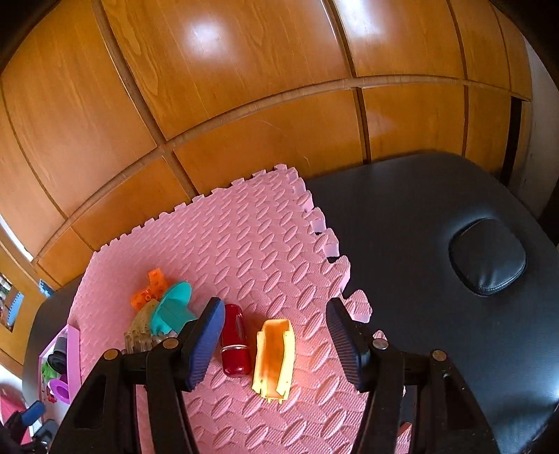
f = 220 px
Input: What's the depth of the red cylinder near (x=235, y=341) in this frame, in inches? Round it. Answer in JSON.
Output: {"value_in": 7}
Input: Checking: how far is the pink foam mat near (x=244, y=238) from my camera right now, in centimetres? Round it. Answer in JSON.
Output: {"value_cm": 30}
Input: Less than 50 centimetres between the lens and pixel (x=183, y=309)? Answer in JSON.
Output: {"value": true}
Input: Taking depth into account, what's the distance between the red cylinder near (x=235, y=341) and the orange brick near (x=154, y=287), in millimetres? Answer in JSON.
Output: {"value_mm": 154}
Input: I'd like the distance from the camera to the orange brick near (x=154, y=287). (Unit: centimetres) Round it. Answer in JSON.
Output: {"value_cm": 25}
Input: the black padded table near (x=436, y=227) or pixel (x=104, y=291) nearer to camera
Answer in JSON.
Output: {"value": "black padded table near (x=436, y=227)"}
